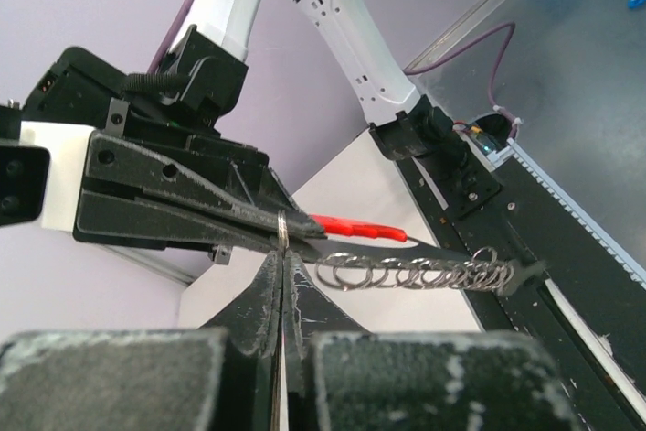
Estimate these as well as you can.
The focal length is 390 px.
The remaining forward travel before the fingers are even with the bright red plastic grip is 6.3 cm.
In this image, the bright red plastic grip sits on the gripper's right.
